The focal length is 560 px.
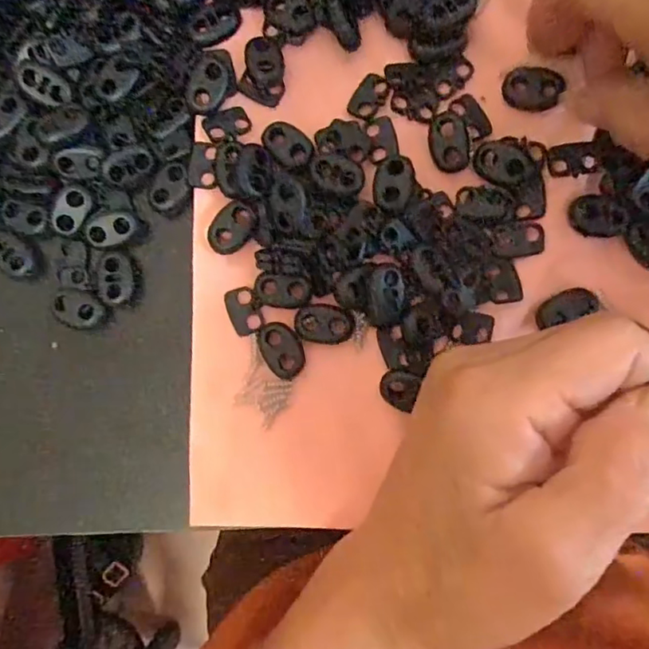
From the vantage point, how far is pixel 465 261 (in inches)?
8.10

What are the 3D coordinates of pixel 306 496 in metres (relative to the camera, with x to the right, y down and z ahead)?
(-0.007, 0.064, 0.208)

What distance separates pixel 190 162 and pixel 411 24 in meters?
0.099

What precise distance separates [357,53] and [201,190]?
0.080 m

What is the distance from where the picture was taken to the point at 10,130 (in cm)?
21.5

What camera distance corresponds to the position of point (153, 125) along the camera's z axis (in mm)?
217

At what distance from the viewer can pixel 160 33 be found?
0.215m

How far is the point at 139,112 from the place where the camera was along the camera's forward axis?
0.711 ft

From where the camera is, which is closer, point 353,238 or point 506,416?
point 506,416

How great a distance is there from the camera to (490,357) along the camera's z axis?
148 millimetres

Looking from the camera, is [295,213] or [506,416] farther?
[295,213]

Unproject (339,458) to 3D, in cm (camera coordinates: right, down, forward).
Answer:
(0.6, 5.0, 21.0)

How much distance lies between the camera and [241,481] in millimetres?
207

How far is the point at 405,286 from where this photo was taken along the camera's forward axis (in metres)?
0.203

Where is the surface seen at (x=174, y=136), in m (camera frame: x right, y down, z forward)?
(-0.058, -0.073, 0.217)

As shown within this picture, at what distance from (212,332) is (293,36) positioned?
120 mm

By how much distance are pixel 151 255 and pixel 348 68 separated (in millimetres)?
106

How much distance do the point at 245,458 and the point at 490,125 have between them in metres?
0.157

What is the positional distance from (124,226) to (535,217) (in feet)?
0.511

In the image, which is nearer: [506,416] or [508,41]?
[506,416]

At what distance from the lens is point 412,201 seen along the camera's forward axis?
20.9 centimetres
